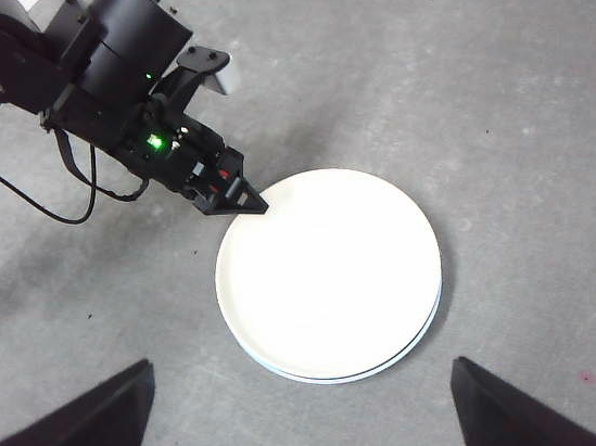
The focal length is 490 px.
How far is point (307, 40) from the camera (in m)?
0.669
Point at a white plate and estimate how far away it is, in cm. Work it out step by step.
Location: (329, 279)
Edge pixels: (230, 326), (430, 226)
Size in pixels = √((430 − 230)² + (326 − 226)²) = 224 px
Actual size ≈ 20.3 cm
Depth = focal length × actual size / size in pixels = 490 × 20.3 / 224 = 44.4 cm
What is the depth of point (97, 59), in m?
0.329
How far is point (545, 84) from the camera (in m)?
0.552
